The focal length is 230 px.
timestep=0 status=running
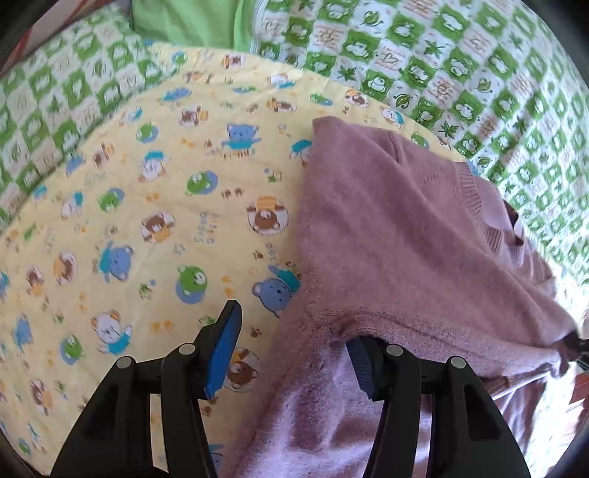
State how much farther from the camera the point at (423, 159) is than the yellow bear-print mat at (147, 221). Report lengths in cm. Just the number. 3.8
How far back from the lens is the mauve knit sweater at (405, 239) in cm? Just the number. 16.8
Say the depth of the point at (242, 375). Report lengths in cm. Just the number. 14.1
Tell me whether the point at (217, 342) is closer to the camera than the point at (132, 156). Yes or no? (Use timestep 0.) Yes.
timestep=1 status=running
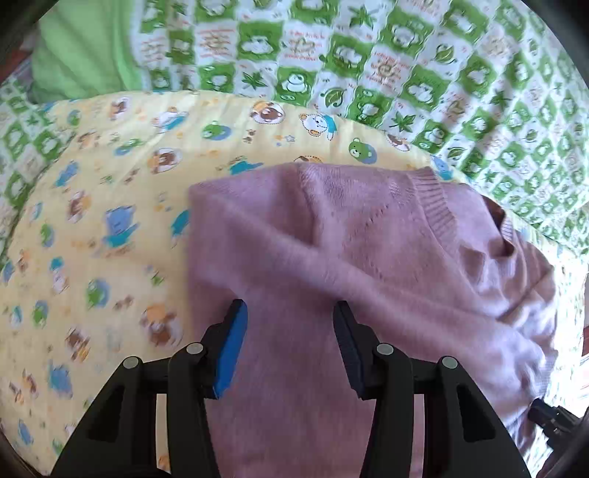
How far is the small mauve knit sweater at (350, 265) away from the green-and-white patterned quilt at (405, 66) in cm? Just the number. 20.3
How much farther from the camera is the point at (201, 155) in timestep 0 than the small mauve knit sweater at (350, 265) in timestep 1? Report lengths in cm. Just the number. 6.3
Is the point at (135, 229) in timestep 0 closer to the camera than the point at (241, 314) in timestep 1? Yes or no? No.
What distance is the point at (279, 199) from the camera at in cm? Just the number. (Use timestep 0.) 18.9
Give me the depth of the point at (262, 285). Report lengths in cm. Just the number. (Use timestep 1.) 12.5
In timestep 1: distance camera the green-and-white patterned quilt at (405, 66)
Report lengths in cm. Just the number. 14.8
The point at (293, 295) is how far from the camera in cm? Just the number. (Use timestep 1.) 12.5
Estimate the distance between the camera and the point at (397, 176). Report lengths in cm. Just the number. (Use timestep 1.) 17.3
